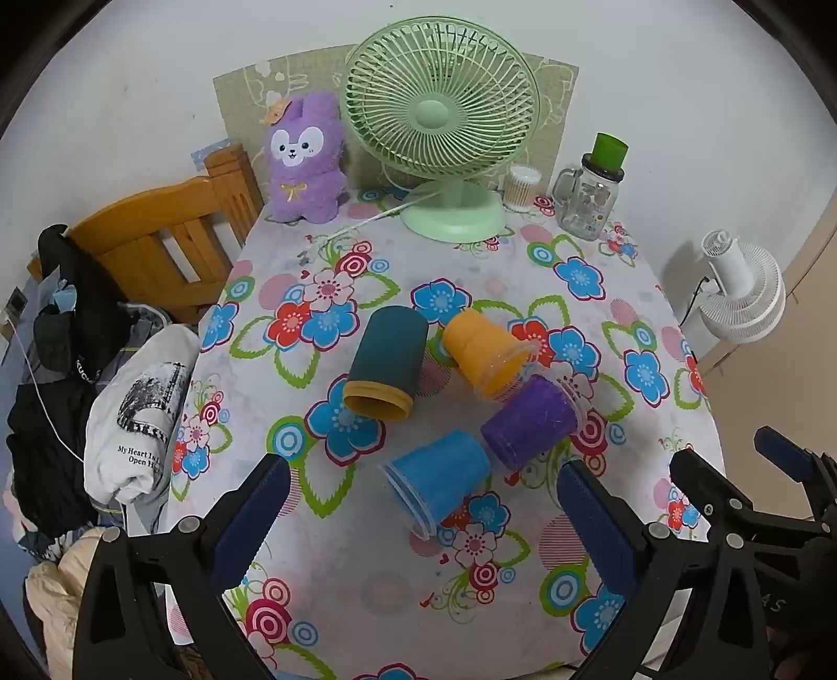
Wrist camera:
For a viewer looking at a mirror reflection of this photo, which item sits on the left-hand side, the purple plush toy seen at column 306, row 157 or the blue cup seen at column 437, row 479?

the blue cup

If the purple plush toy seen at column 306, row 157 were moved halfway toward the purple cup seen at column 531, row 421, would it then be right of the purple cup seen at column 531, row 421 in the camera's view?

no

If the wooden chair seen at column 162, row 246's image x-coordinate (increasing rightward) were mistakenly reported using the orange cup seen at column 484, row 348's, would the value be too large or too small?

too large

Would the purple plush toy seen at column 306, row 157 need a longer hook than the blue cup seen at column 437, row 479 to pull it in to the camera?

yes

Answer false or true: the wooden chair seen at column 162, row 246 is to the left of the orange cup seen at column 484, row 348.

true

Suppose a cable pulls the green fan seen at column 442, row 131 and the wooden chair seen at column 162, row 246 toward the lens at the same speed. Does the green fan seen at column 442, row 131 arrive first?

yes

